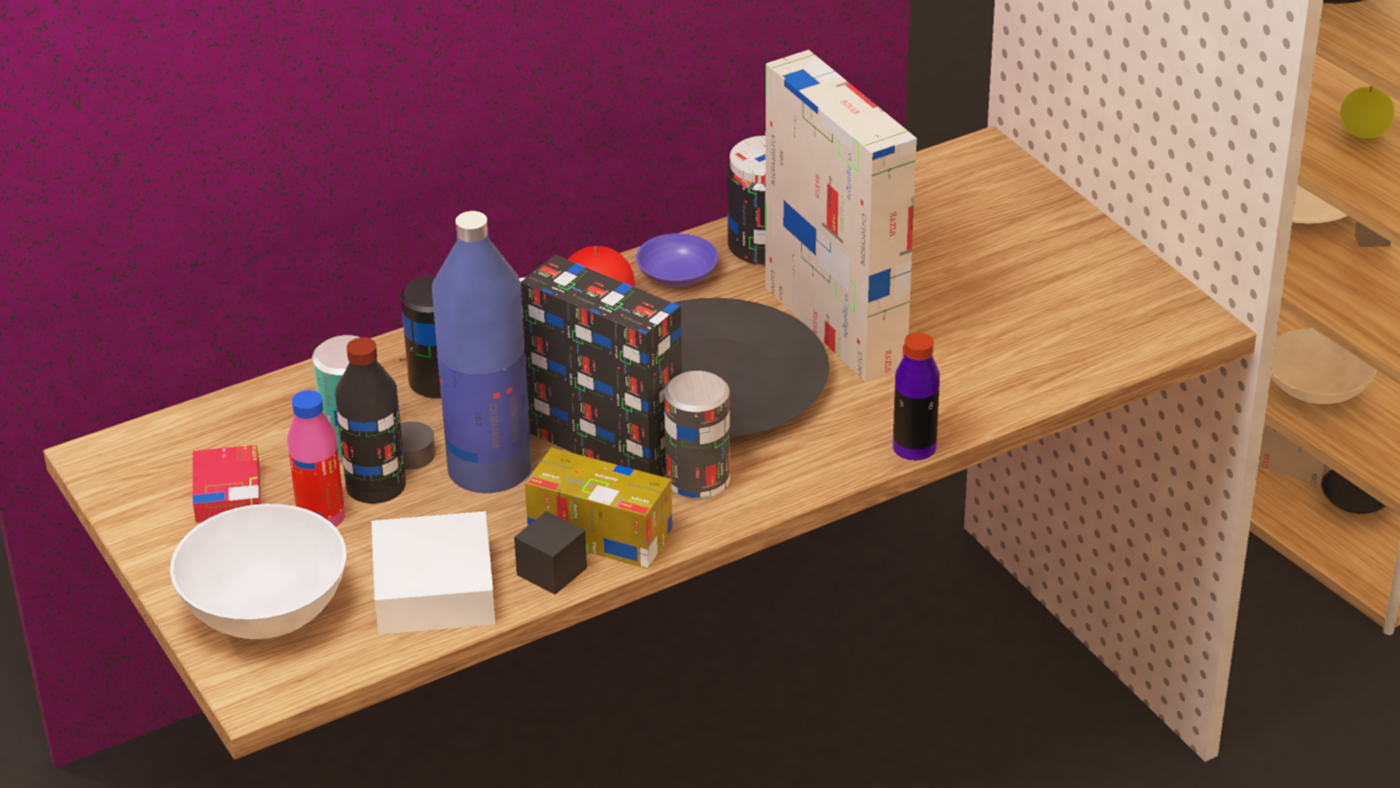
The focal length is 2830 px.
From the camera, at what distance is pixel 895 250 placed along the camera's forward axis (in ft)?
9.790

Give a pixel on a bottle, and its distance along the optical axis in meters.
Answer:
[315,459], 2.827 meters

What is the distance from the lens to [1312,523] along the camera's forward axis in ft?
12.661

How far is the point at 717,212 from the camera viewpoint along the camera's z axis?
3.620 m

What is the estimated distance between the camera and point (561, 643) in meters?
3.711

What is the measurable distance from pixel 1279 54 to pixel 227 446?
3.853 feet

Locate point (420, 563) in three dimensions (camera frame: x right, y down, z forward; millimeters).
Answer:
(-273, 166, 2772)

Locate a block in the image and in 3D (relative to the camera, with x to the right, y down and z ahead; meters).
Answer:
[550,552], at (-0.147, 0.155, 2.778)

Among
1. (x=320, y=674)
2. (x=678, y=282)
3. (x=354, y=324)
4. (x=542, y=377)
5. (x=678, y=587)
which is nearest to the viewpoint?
(x=320, y=674)

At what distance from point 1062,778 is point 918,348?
2.758ft

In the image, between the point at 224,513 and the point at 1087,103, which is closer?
the point at 224,513

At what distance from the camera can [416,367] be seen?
3.034 metres

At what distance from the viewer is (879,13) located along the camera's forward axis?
11.752 ft

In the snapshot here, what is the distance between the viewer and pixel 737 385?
306.2 centimetres

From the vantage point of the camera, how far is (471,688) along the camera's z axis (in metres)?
3.646

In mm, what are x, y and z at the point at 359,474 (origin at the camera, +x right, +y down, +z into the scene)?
(-348, 82, 2896)

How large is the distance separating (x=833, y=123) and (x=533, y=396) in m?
0.423

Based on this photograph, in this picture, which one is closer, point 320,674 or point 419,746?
point 320,674

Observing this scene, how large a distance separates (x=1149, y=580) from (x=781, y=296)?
2.160 ft
